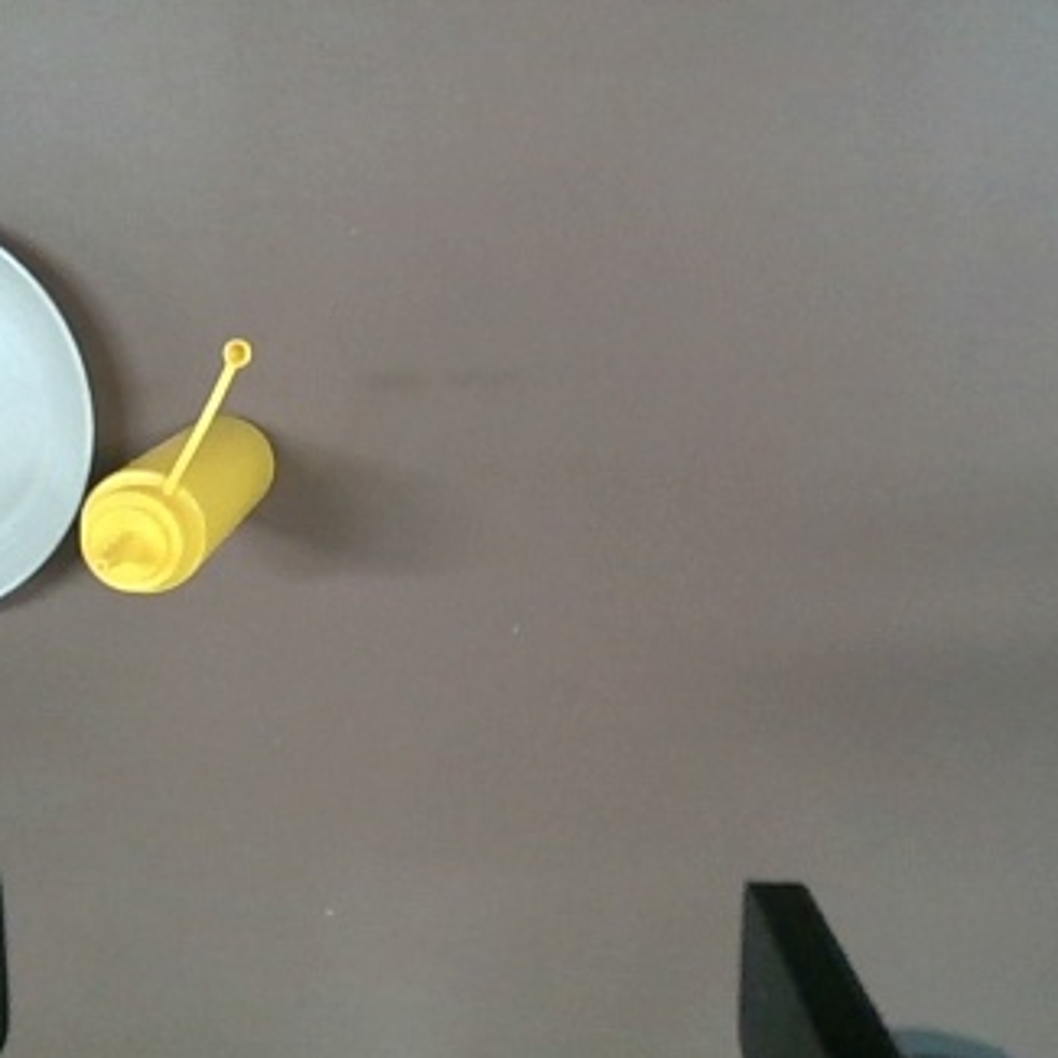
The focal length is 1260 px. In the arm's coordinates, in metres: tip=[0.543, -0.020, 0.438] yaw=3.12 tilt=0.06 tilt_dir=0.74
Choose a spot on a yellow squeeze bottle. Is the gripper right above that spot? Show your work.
Yellow squeeze bottle: at (157, 519)
Where the gripper would land: (478, 430)
Gap right in the picture ≈ -0.111 m
Gap up in the picture ≈ -0.010 m
Picture right, in the arm's axes = (cos(yaw), sin(yaw)) = (cos(3.12), sin(3.12)) = (-1.000, 0.022)
Picture up, in the arm's axes = (-sin(yaw), cos(yaw)) = (-0.022, -1.000)
Move = gap right × picture right + gap up × picture up = -0.111 × (-1.000, 0.022) + (-0.010) × (-0.022, -1.000) = (0.111, 0.008) m
Target = tip + move = (0.543, -0.020) + (0.111, 0.008) = (0.654, -0.012) m
Distance to move = √(0.111² + 0.008²) = 0.111 m
Lined up (within 0.02 m)? 0.111 ≥ 0.02, so no
